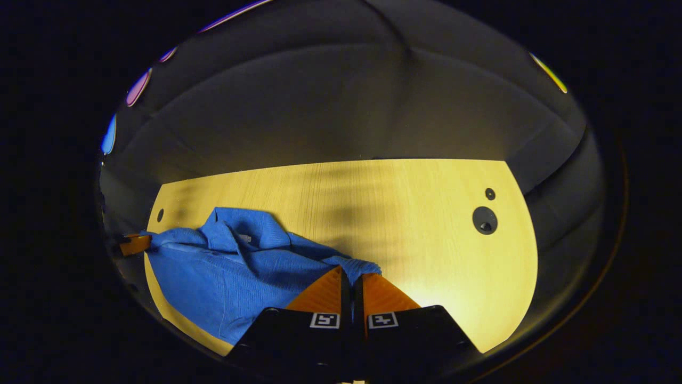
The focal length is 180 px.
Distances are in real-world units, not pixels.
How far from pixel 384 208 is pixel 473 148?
8.37 inches

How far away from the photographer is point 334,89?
0.147 meters

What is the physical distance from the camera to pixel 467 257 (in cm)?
18.3

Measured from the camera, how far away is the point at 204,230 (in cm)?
25.1

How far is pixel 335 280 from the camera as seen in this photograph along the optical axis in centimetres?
11.1

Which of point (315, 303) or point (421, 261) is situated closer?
point (315, 303)

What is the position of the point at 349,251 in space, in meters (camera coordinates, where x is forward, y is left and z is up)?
(0.219, -0.010, -0.085)

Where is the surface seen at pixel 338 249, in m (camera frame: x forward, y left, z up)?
(0.222, 0.006, -0.082)

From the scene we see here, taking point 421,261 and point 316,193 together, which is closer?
point 421,261

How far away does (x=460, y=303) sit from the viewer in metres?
0.147

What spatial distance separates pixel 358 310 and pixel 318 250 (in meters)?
0.151

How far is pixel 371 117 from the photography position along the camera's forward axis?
191mm

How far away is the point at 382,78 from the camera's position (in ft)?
0.422

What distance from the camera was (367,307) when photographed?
0.076 metres

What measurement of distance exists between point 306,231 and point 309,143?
153 millimetres

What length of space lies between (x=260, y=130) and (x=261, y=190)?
0.133 m

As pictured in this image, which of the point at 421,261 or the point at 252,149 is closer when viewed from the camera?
the point at 421,261
